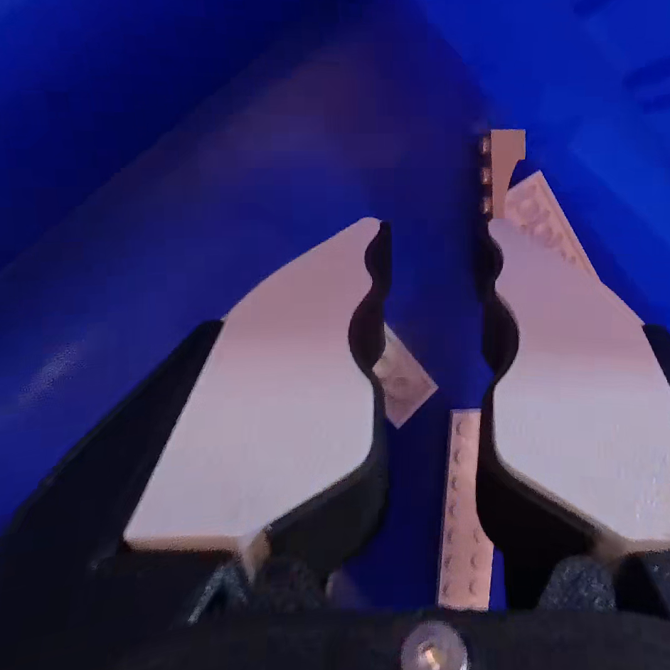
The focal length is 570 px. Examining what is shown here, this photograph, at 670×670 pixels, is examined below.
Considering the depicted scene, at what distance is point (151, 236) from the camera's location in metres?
0.150

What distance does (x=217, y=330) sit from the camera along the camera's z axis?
98 millimetres

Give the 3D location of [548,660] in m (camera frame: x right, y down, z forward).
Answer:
(0.019, 0.028, 0.051)

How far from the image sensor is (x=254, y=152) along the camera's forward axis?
5.77 inches

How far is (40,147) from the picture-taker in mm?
108

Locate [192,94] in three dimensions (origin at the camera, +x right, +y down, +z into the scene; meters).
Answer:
(-0.032, -0.057, 0.134)

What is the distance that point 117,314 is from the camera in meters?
0.154

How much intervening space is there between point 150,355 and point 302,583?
0.105 meters

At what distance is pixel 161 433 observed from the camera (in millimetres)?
82

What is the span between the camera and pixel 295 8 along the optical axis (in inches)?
5.17

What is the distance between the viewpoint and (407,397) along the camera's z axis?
0.528 ft

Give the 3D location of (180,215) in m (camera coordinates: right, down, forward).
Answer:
(-0.037, -0.032, 0.149)

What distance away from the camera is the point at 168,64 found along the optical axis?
0.369 feet
